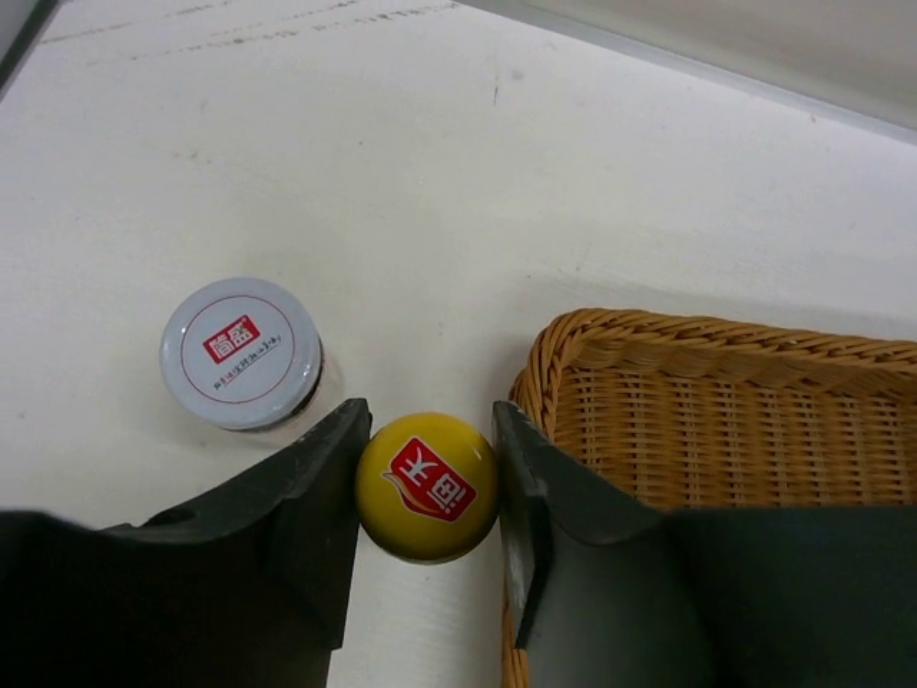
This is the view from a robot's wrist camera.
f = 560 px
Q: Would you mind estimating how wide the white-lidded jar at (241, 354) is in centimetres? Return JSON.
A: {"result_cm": 6.0}
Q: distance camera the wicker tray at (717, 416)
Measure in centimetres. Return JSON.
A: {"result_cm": 32.2}
